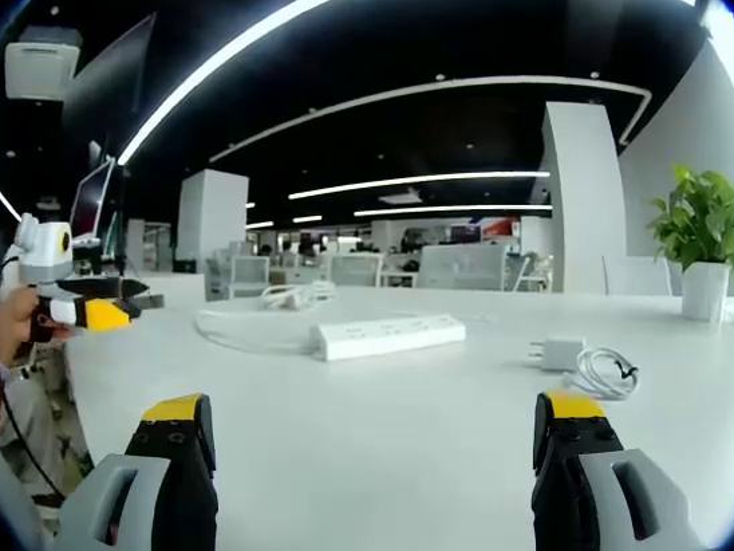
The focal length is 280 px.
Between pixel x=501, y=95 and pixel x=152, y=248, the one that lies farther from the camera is pixel x=152, y=248.
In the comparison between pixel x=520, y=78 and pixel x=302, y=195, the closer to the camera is pixel x=520, y=78.
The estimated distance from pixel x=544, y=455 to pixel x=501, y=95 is 3.44 metres.
